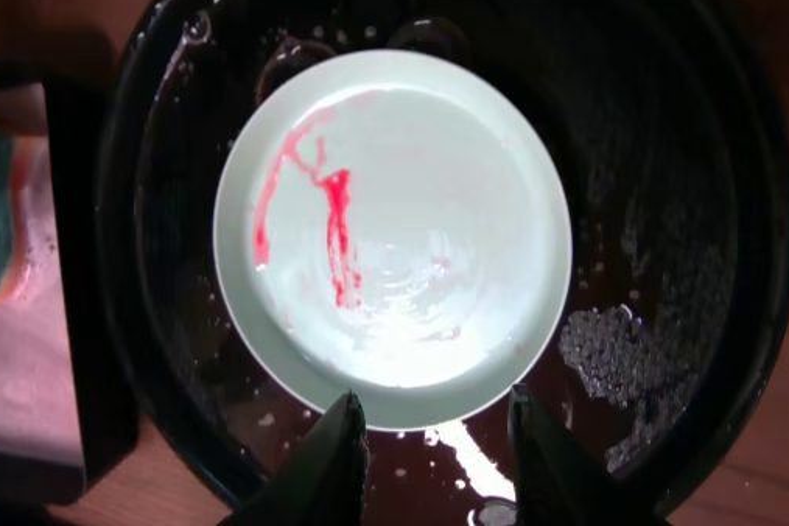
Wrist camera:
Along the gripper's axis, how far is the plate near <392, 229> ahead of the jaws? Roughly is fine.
around 17 centimeters
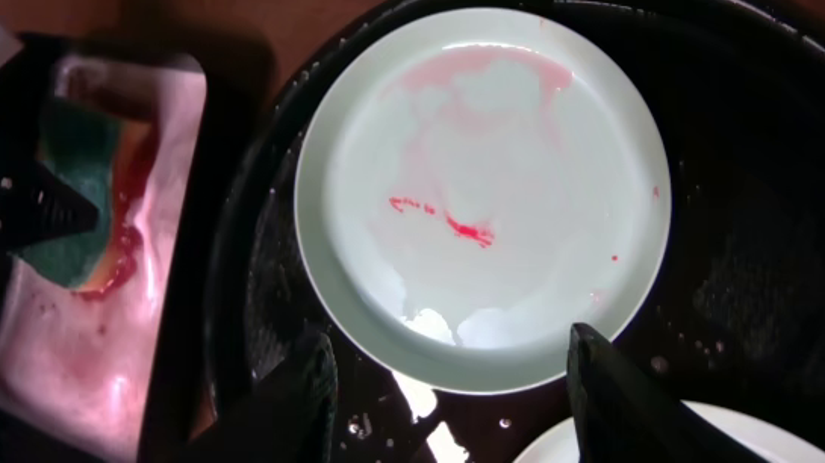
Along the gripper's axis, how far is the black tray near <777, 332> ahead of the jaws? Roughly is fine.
around 9 centimeters
